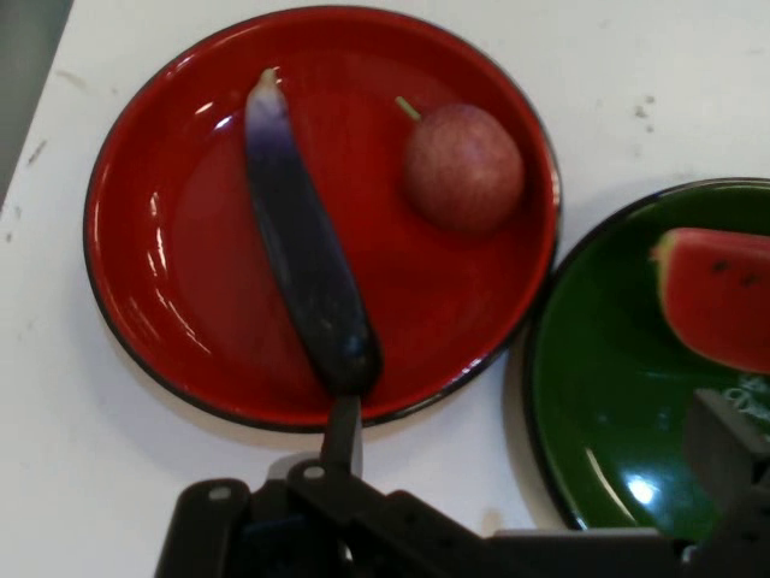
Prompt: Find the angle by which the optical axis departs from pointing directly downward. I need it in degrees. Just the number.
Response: 22

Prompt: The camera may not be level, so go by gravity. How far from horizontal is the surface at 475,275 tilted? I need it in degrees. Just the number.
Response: 5

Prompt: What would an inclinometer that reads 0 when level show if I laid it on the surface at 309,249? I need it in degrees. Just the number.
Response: 2

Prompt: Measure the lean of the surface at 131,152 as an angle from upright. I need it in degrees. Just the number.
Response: 23

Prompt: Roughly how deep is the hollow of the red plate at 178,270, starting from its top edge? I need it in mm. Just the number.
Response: 34

